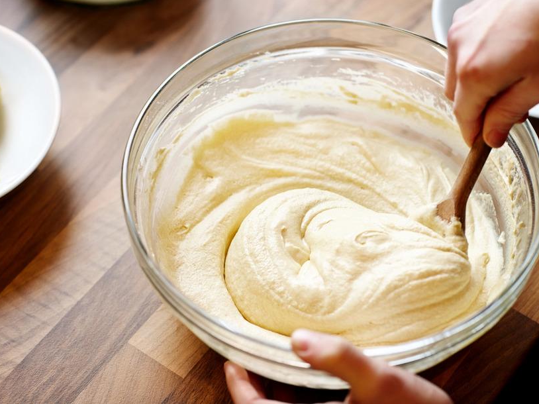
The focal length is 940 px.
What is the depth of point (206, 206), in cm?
57.5
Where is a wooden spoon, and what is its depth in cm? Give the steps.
Position in the image: (464, 183)
Edges: (447, 220), (483, 138)
Apparent size = √((483 - 447)² + (220 - 138)²) = 90 px
Real size ≈ 5.1 cm
Distance = focal length · real size / apparent size = 940 · 5.1 / 90 = 53.3 cm
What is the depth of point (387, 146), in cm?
61.3
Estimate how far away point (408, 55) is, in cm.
59.6
